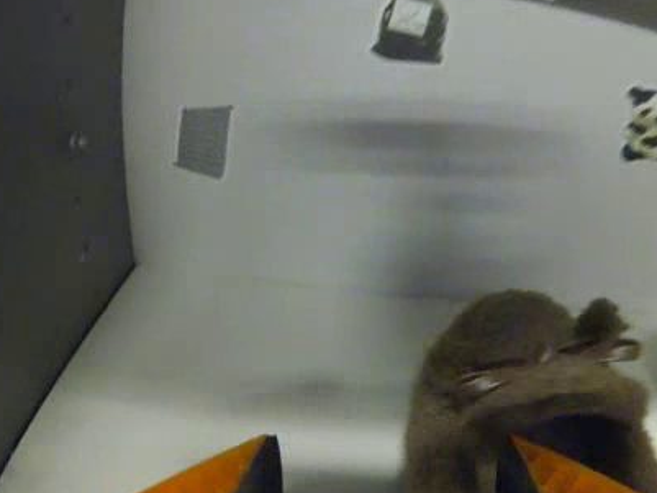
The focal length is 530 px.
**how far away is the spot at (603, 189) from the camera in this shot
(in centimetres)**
Approximately 27.0cm.

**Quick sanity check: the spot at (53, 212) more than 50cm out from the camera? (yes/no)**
no

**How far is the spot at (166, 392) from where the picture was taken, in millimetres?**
229mm from the camera.

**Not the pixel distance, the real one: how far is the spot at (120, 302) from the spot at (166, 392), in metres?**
It's about 0.077m.

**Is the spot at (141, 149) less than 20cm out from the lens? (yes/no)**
no

